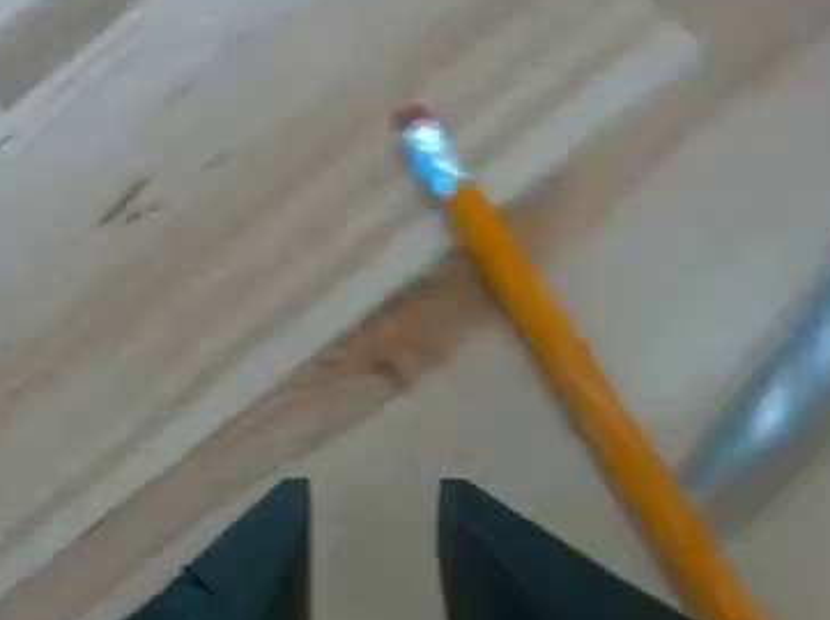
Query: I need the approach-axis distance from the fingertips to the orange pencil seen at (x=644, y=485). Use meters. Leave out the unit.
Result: 0.010
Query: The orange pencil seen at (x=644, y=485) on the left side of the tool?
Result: no
